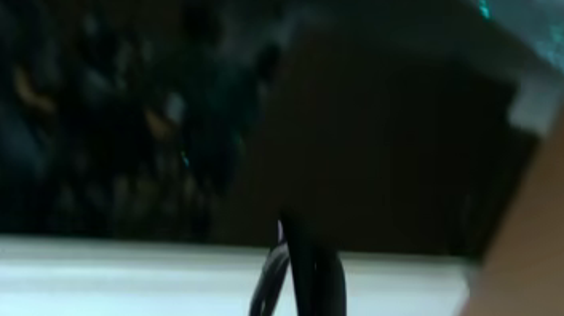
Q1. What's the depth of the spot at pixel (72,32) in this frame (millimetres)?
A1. 504 millimetres

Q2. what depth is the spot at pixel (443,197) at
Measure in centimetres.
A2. 91.4 centimetres

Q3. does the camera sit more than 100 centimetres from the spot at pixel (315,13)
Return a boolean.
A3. false

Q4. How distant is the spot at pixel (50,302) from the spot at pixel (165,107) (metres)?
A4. 0.226 metres

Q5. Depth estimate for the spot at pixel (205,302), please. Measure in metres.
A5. 0.621 metres

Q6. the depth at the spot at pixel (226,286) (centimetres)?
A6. 63.7 centimetres

